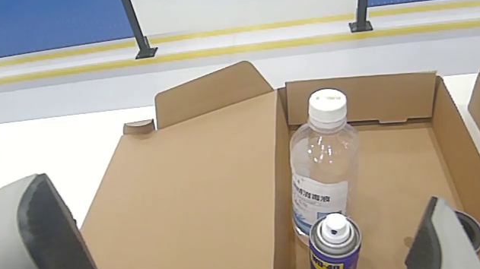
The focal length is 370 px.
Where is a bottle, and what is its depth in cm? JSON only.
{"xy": [325, 145], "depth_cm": 30.4}
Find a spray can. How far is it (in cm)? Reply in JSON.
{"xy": [335, 237], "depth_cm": 29.6}
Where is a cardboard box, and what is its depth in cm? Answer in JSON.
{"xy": [186, 220], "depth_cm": 41.5}
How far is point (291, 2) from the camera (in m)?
2.327
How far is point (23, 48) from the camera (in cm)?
263.5
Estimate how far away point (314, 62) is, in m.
2.115
